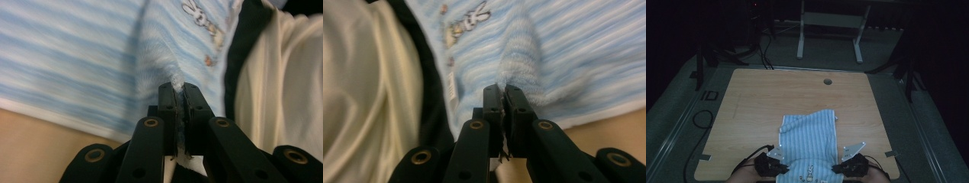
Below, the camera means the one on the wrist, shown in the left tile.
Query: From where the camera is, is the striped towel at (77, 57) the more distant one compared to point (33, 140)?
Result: yes
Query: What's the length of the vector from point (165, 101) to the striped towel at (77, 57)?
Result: 0.103 m
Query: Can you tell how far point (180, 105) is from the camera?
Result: 0.097 m
